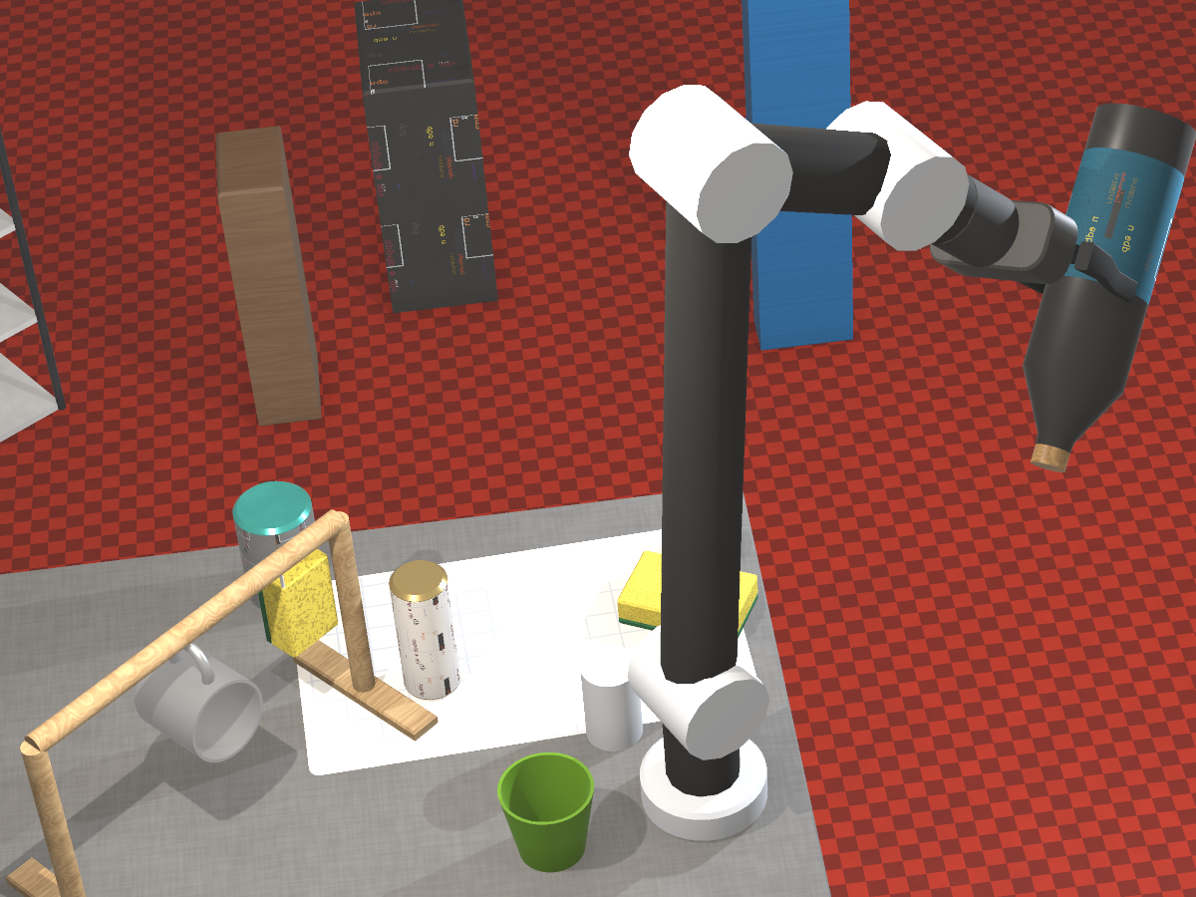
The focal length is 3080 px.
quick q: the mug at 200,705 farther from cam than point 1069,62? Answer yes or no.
No.

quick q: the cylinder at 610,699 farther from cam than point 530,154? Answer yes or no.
No.

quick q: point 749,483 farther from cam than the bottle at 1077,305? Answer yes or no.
Yes.

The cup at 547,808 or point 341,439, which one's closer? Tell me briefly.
The cup at 547,808, it seems.

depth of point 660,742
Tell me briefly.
Estimated at 2.72 m.

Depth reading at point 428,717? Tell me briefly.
Close to 2.79 m.

